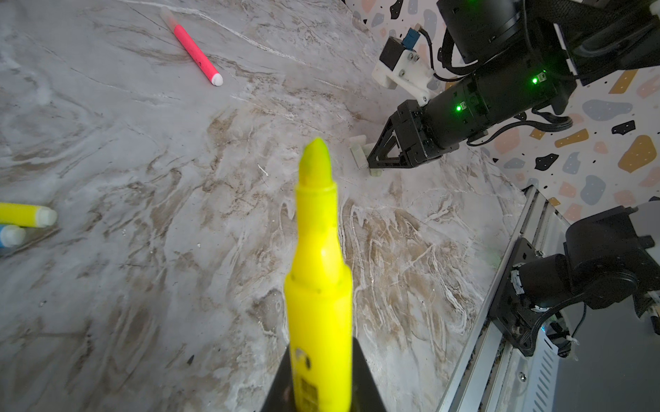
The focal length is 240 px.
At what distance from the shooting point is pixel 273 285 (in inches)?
9.11

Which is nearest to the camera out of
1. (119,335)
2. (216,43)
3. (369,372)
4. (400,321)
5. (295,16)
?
(369,372)

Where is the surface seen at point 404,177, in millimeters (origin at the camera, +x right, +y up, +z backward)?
(123, 42, -396)

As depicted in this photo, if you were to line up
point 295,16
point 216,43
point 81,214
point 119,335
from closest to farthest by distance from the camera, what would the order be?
point 119,335
point 81,214
point 216,43
point 295,16

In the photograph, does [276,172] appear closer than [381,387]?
No

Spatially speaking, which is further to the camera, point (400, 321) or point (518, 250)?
point (518, 250)

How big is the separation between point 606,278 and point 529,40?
0.265m

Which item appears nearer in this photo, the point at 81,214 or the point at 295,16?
the point at 81,214

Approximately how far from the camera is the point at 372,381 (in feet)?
0.202

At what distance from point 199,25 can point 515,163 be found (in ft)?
2.309

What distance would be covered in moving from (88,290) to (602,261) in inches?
19.77

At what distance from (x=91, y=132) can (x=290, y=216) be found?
20.7 cm

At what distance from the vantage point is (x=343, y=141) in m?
0.379

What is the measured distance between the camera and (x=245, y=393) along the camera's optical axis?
0.600ft

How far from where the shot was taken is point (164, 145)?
10.12 inches

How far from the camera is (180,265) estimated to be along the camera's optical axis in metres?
0.208

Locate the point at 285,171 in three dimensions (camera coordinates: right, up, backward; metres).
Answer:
(-0.057, 0.040, -0.304)

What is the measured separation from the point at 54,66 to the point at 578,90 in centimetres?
80.2

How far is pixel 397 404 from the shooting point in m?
0.223

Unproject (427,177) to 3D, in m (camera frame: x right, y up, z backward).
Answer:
(0.170, 0.046, -0.421)

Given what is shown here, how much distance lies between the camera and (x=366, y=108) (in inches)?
17.69

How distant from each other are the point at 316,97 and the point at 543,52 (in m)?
0.285

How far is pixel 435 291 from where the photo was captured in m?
0.307
